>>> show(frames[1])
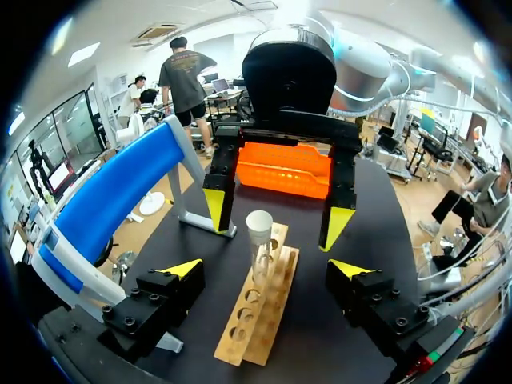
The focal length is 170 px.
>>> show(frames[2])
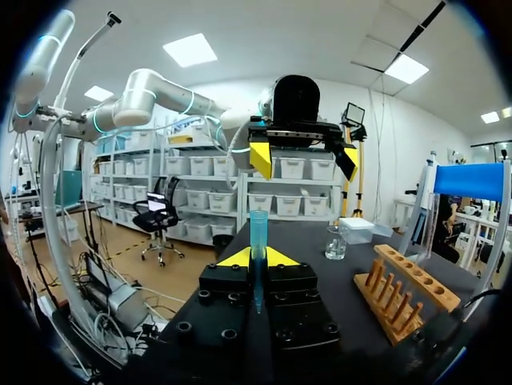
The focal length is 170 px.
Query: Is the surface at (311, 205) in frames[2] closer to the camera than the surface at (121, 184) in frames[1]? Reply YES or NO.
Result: NO.
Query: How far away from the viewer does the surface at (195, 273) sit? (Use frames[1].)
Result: 3.4 inches.
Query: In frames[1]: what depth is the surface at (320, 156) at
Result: 19.9 inches.
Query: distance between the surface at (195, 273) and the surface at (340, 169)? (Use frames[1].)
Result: 5.2 inches.
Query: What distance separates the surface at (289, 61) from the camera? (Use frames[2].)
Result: 74.2 inches.
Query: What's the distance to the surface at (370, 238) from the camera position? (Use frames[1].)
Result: 13.9 inches.
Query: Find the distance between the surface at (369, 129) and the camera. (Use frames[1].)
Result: 120.6 inches.
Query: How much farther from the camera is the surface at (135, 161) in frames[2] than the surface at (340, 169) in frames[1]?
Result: 78.2 inches.
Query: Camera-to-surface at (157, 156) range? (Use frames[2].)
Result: 88.1 inches.
